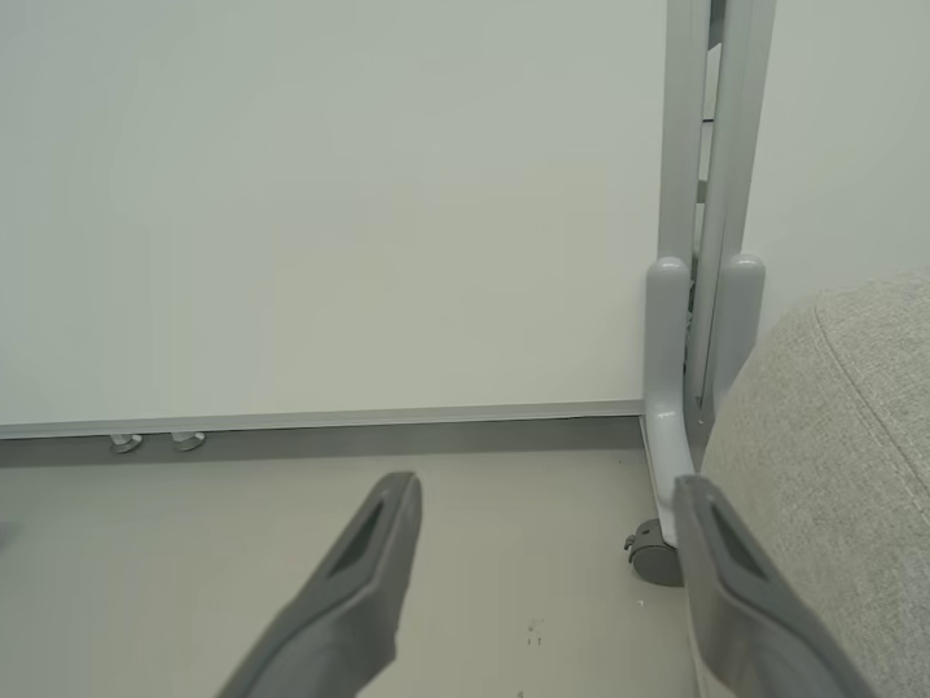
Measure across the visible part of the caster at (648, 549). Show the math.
Real size ≈ 5.8 cm
Endpoints: (637, 529), (669, 585)
Size in the image = √((669 − 637)² + (585 − 529)²) = 64 px
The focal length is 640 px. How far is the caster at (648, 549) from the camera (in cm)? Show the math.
Depth = focal length × real size ÷ size in the image = 640 × 5.8 ÷ 64 = 58.0 cm
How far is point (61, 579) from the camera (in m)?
0.646
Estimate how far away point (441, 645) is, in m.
0.546
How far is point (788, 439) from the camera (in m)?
0.271
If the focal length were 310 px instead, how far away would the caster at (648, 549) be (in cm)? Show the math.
Depth = focal length × real size ÷ size in the image = 310 × 5.8 ÷ 64 = 28.1 cm
